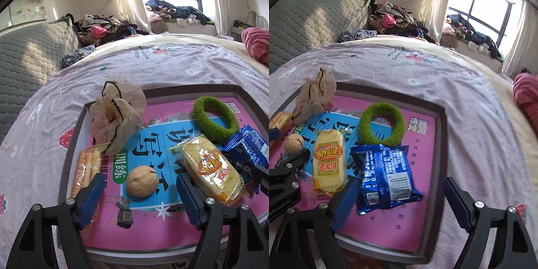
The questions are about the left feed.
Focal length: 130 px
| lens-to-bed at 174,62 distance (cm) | 32 |
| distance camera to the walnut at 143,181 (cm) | 12 |
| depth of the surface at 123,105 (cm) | 16 |
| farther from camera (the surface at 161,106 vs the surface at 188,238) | surface at 161,106 |
